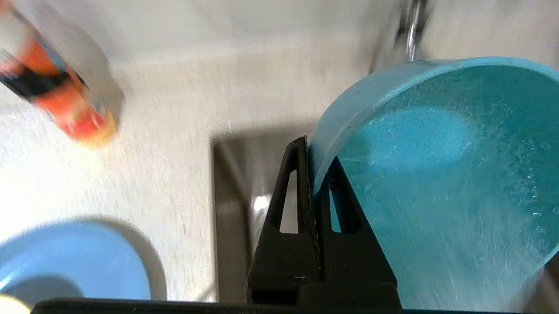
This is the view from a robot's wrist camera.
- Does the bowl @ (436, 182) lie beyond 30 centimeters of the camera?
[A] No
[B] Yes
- [A] No
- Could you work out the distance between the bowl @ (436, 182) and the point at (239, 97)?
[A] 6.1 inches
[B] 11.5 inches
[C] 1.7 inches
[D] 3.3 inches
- [B] 11.5 inches
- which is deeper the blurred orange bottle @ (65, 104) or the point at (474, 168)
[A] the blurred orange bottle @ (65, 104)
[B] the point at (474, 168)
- [A] the blurred orange bottle @ (65, 104)
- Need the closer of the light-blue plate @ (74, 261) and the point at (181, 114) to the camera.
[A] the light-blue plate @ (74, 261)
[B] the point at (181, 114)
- [A] the light-blue plate @ (74, 261)
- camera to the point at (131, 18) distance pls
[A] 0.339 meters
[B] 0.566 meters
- [A] 0.339 meters
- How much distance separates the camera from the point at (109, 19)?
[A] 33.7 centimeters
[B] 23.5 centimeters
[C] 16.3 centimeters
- [A] 33.7 centimeters
